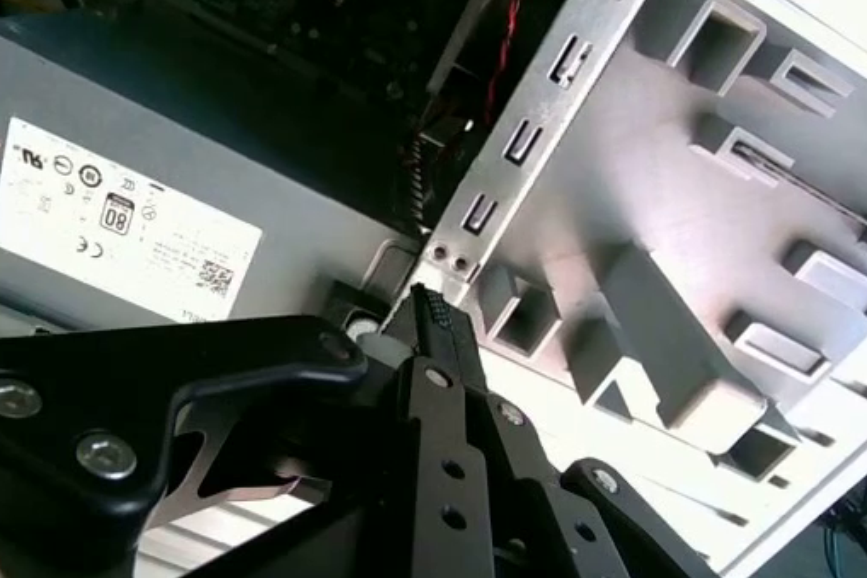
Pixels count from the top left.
Give me the longest visible dimension of the label at [74, 212]. Report lengths in millimetres. Reply in plain English.

It measures roughly 77 millimetres.

